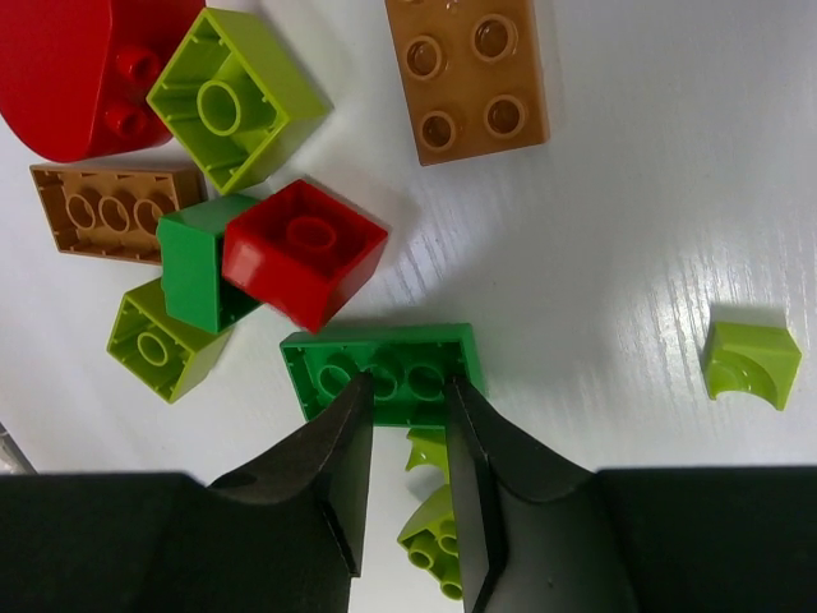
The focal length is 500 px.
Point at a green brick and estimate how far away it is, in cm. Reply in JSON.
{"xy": [231, 95], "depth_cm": 12.2}
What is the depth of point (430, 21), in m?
0.111
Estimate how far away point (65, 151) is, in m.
0.137
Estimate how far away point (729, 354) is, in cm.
11.9
